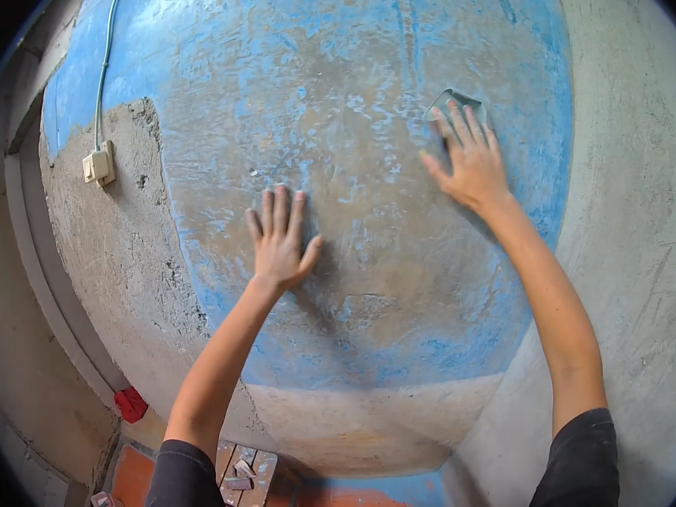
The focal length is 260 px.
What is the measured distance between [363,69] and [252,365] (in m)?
0.687

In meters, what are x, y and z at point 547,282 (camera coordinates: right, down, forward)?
(0.238, 0.030, 0.224)

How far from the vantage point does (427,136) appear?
0.359 m

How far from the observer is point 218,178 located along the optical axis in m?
0.407

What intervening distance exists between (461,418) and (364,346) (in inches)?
20.90

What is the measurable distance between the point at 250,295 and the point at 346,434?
698mm

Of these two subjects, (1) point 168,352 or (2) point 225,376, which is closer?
(2) point 225,376

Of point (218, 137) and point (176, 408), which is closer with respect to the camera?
point (176, 408)

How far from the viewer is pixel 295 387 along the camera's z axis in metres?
0.638

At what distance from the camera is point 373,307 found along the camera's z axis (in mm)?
502

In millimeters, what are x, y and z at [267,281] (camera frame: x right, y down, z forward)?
(-113, 44, 405)

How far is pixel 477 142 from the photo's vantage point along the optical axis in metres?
0.328

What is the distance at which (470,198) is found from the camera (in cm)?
33.1

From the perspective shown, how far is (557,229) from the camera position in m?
0.395

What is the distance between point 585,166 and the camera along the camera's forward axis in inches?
11.77

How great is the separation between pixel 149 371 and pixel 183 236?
66.3 cm

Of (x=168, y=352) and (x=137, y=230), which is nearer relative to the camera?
(x=137, y=230)

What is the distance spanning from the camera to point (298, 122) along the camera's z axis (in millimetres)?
362

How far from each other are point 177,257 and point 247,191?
23.2cm

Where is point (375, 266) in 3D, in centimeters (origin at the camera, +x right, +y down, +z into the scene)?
(6.6, 2.3, 46.2)

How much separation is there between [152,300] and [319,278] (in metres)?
0.461

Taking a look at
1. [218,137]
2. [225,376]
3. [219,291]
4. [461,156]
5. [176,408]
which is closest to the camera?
[176,408]

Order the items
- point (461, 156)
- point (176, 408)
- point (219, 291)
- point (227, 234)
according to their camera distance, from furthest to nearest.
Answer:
point (219, 291)
point (227, 234)
point (461, 156)
point (176, 408)
